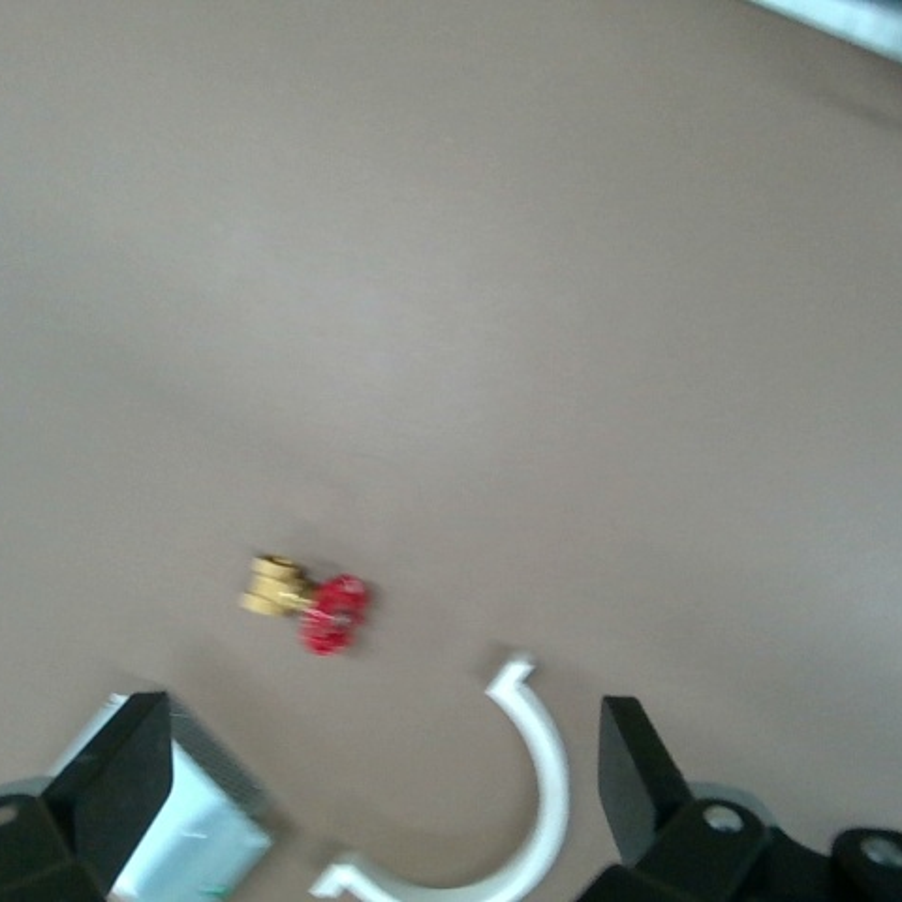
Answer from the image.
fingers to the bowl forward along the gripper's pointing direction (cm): not in the image
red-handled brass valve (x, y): (303, 602)
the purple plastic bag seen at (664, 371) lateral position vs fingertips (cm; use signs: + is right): not in frame
